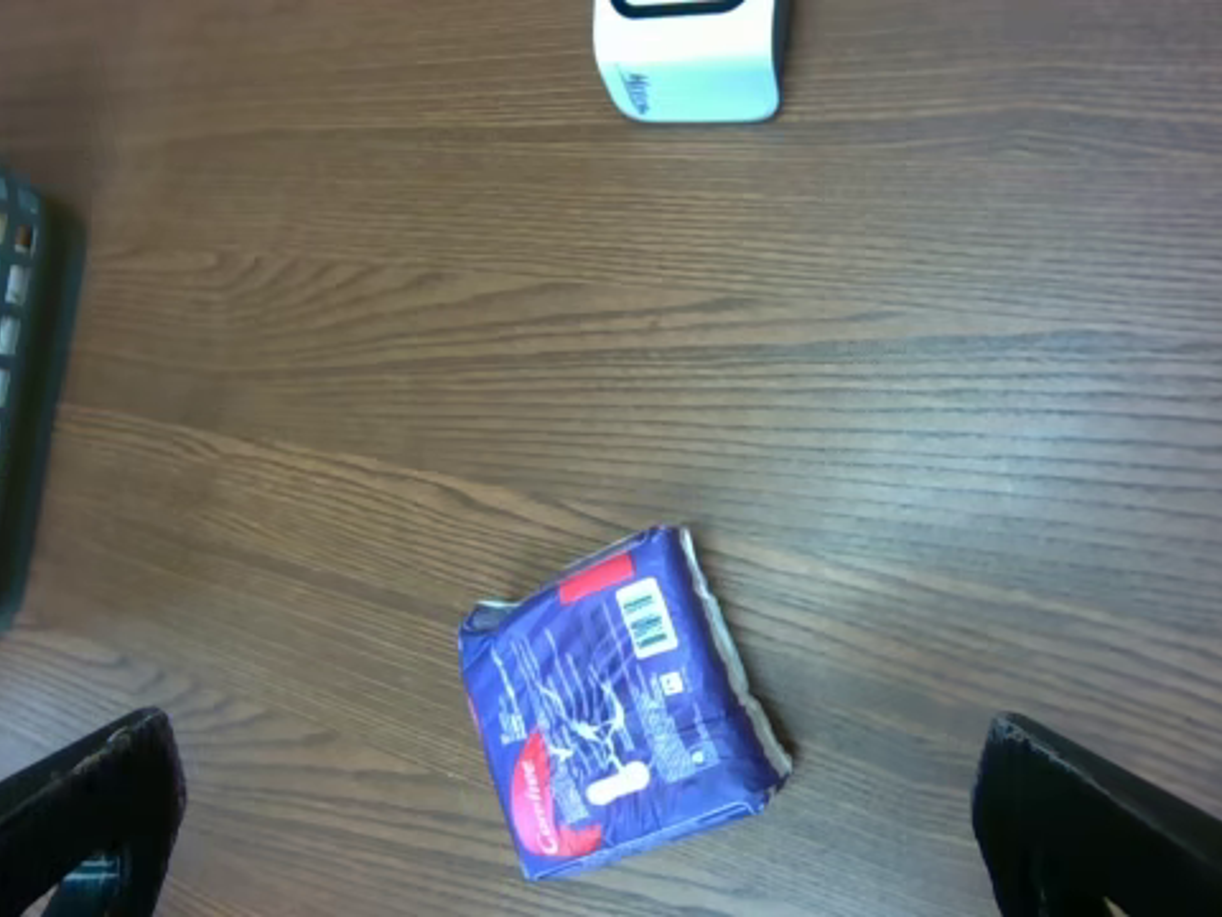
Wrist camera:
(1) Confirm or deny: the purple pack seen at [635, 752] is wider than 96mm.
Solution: Yes.
